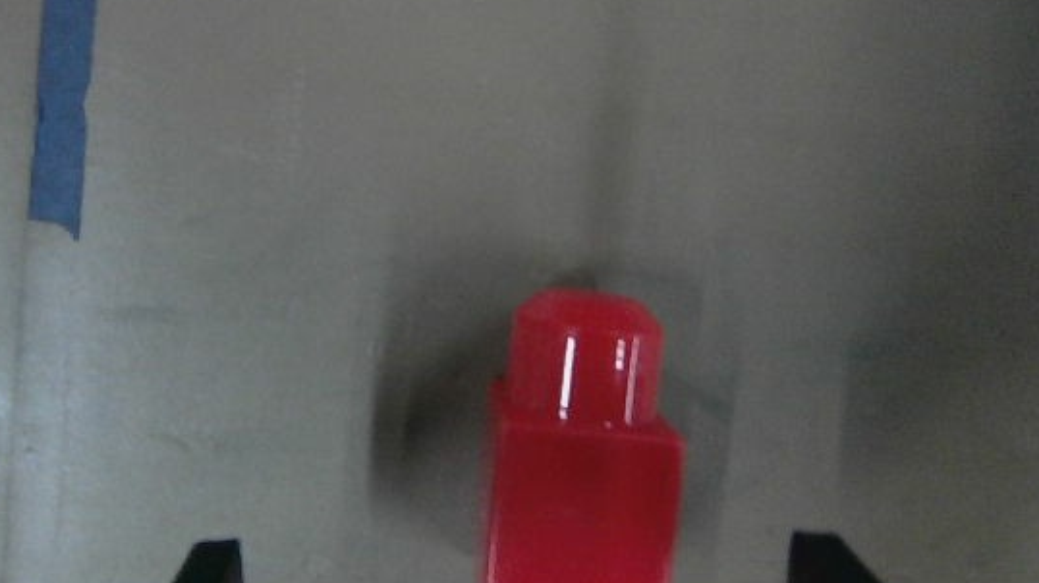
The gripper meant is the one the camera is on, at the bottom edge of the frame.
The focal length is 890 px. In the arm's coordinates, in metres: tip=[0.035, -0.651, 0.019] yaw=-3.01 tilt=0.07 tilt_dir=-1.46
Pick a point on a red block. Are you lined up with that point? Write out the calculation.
Red block: pixel (588, 456)
Where the gripper would land: (512, 563)
Offset right in the picture ≈ 0.012 m
Offset up in the picture ≈ 0.023 m
Picture right, in the arm's axes = (cos(yaw), sin(yaw)) = (cos(-3.01), sin(-3.01)) = (-0.991, -0.131)
Picture up, in the arm's axes = (-sin(yaw), cos(yaw)) = (0.131, -0.991)
Move = offset right · picture right + offset up · picture up = 0.012 · (-0.991, -0.131) + 0.023 · (0.131, -0.991) = (-0.009, -0.024) m
Target = tip + move = (0.035, -0.651) + (-0.009, -0.024) = (0.026, -0.675) m
Length of the move = √((-0.009)² + (-0.024)²) = 0.026 m
Lined up (within 0.02 m)? 0.026 ≥ 0.02, so no
